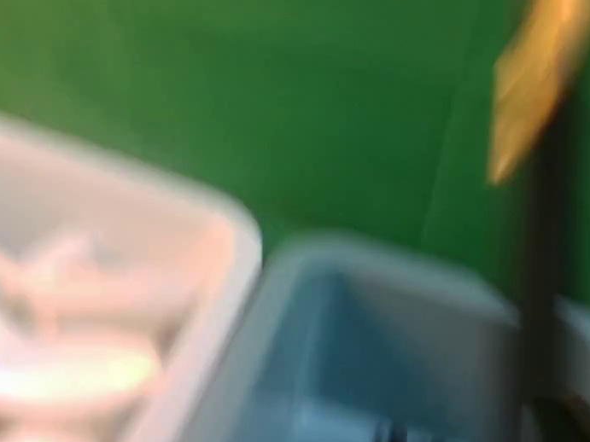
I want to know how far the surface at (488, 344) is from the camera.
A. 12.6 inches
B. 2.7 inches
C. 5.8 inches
A
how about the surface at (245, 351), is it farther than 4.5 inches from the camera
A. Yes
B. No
A
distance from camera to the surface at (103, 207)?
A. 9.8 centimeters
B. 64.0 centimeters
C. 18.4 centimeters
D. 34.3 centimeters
D
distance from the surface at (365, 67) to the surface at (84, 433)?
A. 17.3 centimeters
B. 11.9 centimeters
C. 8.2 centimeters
A
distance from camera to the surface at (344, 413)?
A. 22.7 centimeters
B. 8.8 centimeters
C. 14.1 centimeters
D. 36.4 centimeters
D
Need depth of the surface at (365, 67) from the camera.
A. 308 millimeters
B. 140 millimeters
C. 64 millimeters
A
